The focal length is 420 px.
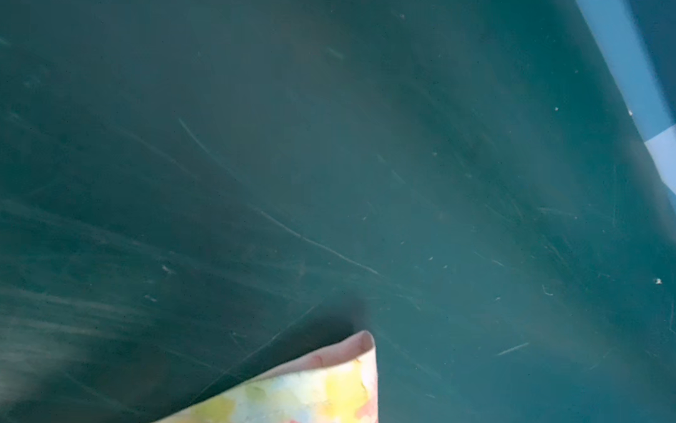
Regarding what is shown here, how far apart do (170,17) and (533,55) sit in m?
0.15

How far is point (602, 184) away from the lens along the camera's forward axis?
9.36 inches

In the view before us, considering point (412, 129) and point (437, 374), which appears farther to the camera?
point (437, 374)

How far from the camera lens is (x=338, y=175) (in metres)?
0.14

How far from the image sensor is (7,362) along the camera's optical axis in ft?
0.30

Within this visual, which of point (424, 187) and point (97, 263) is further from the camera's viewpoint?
point (424, 187)

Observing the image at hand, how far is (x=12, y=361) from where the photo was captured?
0.303ft

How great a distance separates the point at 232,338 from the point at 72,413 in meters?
0.05

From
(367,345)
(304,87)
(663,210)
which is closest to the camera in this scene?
(304,87)

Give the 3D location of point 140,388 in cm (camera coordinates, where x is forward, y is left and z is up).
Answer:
(11.2, 5.7, -4.8)

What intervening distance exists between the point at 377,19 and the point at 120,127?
85 millimetres

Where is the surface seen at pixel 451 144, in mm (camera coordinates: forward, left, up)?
(168, -42, 23)

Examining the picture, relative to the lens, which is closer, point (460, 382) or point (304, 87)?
point (304, 87)

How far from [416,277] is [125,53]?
124 millimetres

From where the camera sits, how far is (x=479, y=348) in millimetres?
202

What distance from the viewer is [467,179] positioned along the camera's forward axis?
0.18 meters

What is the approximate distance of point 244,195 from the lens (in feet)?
0.40

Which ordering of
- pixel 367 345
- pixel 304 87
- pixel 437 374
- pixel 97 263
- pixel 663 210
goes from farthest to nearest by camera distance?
1. pixel 663 210
2. pixel 437 374
3. pixel 367 345
4. pixel 304 87
5. pixel 97 263

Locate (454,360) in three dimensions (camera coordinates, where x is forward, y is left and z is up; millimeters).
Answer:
(193, -51, -63)

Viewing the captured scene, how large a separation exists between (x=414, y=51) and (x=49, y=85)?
0.366ft

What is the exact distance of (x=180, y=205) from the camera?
111 mm

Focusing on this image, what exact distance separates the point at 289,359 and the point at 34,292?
8.0 cm

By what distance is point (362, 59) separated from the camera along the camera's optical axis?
0.14 meters
